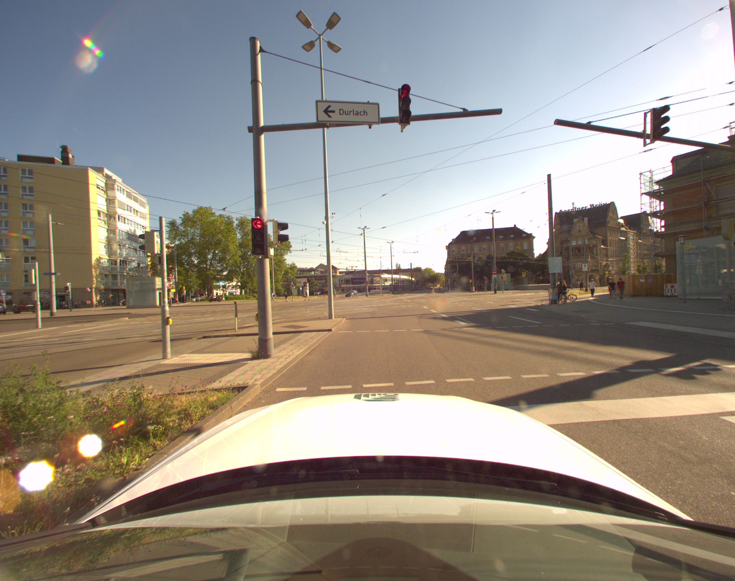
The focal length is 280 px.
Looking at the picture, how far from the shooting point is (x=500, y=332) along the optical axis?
32.2 feet

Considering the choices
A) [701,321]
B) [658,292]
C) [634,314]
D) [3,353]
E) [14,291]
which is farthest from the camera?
[14,291]

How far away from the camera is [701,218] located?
81.1 feet

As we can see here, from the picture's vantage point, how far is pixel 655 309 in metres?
14.8

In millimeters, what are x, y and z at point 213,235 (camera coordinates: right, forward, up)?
(-30258, 52403, 10075)

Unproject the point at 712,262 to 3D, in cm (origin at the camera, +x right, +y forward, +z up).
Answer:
(2282, 1848, 172)

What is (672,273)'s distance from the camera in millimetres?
23643

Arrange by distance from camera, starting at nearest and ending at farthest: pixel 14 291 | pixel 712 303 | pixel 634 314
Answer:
pixel 634 314
pixel 712 303
pixel 14 291

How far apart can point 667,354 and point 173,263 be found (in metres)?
66.0

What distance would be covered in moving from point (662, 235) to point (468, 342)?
33.5m

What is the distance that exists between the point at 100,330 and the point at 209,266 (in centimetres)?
4740

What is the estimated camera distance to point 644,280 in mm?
25284

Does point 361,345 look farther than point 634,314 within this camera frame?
No

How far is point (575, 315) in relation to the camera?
1496 centimetres

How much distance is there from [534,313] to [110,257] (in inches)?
2611

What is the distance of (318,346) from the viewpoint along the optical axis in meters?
7.52

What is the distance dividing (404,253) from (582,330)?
23.5 meters

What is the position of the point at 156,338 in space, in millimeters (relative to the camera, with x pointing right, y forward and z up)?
(-8078, 10262, -1808)

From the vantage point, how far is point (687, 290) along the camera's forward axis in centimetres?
1964

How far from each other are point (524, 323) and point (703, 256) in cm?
1786

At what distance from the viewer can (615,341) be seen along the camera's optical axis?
7841 mm

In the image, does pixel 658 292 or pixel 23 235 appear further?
pixel 23 235
